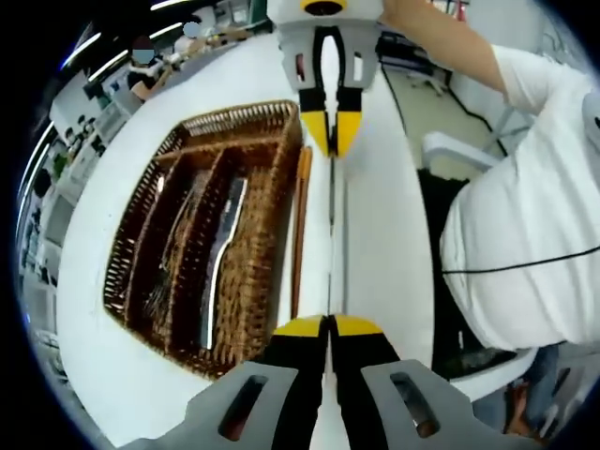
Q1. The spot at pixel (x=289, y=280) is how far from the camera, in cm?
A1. 19.2

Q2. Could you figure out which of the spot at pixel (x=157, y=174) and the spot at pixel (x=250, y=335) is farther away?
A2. spot at pixel (x=157, y=174)

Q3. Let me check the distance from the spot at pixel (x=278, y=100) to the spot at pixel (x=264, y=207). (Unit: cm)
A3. 19.2

